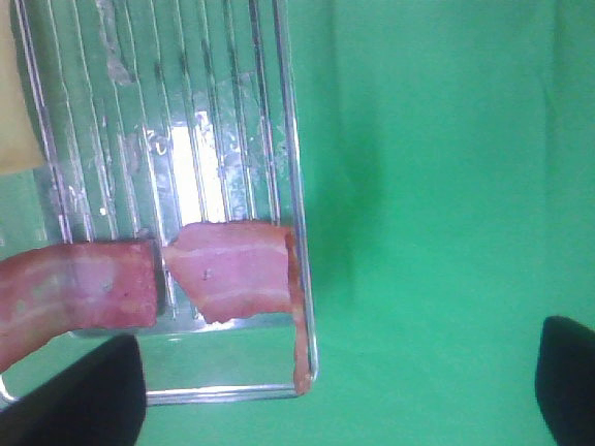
Looking through the wrist camera, the vertical separation between the gripper's forward line and the cheese slice is 25 mm up.
The sideways correction needed to align the end effector with the bacon at (60, 288) is 123 mm to the left.
The horizontal and vertical correction to target the tray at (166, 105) is 70 mm to the left and 41 mm up.
Aligning the TCP with the cheese slice requires a shift to the left.
The approach-axis offset between the TCP and the bacon at (60, 288) is 117 mm.
